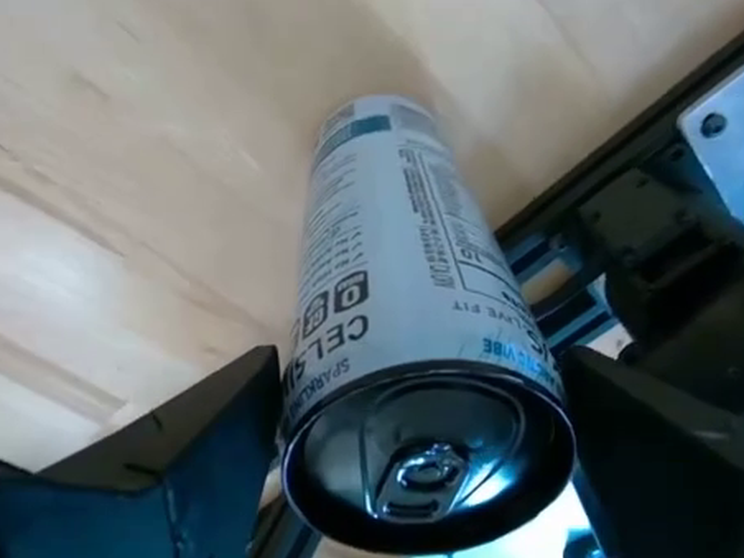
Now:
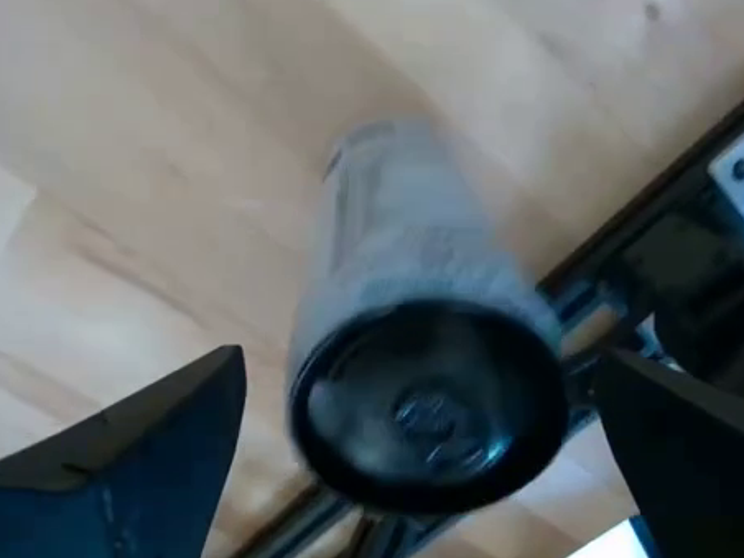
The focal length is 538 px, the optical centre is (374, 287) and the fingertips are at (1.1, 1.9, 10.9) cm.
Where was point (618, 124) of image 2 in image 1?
[589, 63]
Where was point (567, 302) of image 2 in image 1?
[520, 254]
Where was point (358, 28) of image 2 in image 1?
out of view
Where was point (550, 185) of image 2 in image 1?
[511, 129]
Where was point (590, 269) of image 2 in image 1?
[545, 222]
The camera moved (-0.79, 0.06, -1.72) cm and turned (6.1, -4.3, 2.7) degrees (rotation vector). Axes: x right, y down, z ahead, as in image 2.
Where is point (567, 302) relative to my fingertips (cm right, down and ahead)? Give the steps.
Same point in image 1: (520, 254)
Lens distortion: small
Without the rotation = (520, 254) rotated by (-6.1, 4.3, -2.7) degrees = (564, 303)
Parallax in x = 564 - 567 = -3 px, too small to triangulate
Depth by eye ~ 25.1 cm
Right of the camera = (x - centre x) * depth / focal length = (567 - 374) * 25.1 / 538 = 9.0 cm
Down from the camera = (y - centre y) * depth / focal length = (302 - 287) * 25.1 / 538 = 0.7 cm
From the fingertips = (right, down, depth) - fingertips = (9.0, 0.7, 25.1) - (1.1, 1.9, 10.9) = (7.9, -1.2, 14.2) cm
Between the fingers? no
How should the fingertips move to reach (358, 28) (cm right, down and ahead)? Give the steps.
Same point in image 1: out of view, so can't triangulate
Depth by eye ~ 21.0 cm
Right of the camera = (x - centre x) * depth / focal length = (358 - 374) * 21.0 / 538 = -0.6 cm
Down from the camera = (y - centre y) * depth / focal length = (28 - 287) * 21.0 / 538 = -10.1 cm
From the fingertips = (right, down, depth) - fingertips = (-0.6, -10.1, 21.0) - (1.1, 1.9, 10.9) = (-1.7, -12.0, 10.1) cm
Between the fingers? no
